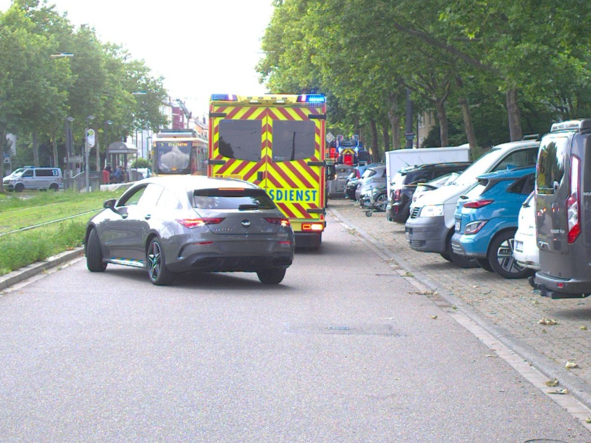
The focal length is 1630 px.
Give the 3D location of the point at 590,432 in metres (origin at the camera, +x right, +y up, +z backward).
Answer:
(1.78, -1.26, -9.77)

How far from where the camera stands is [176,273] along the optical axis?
2138cm

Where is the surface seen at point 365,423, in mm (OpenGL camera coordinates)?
(435, -1246, -10133)

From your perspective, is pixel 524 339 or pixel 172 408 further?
pixel 524 339

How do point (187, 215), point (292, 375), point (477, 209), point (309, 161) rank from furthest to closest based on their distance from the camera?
point (309, 161)
point (477, 209)
point (187, 215)
point (292, 375)

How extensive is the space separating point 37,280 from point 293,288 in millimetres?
3439

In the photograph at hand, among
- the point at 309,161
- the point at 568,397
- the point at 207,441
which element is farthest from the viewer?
the point at 309,161

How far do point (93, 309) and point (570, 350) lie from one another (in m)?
5.77

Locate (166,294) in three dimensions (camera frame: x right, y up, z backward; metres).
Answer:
(-1.57, -0.89, -19.89)

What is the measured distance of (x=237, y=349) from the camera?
45.9 feet

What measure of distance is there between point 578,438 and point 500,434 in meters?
0.47

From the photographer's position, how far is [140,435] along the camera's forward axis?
31.1 ft

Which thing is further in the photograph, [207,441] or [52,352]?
[52,352]

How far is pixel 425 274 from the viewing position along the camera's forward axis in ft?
81.1

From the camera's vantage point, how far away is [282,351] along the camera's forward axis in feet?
45.5

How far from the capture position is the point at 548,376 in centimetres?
1246

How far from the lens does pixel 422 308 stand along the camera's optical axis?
18.6 meters

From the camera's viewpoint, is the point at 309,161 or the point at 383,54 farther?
the point at 383,54

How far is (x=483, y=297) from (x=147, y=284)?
15.1 feet

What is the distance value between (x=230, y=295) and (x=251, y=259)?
3.32 feet

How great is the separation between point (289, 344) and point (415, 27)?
46.2 m

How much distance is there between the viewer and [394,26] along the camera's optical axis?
189 feet

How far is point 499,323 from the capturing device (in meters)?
16.7
